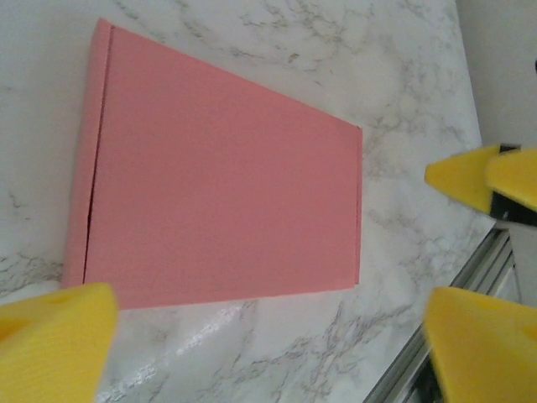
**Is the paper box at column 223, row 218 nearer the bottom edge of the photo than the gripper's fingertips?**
no

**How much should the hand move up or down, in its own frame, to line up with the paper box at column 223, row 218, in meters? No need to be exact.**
down: 0.03

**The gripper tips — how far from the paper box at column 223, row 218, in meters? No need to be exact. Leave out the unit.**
0.09

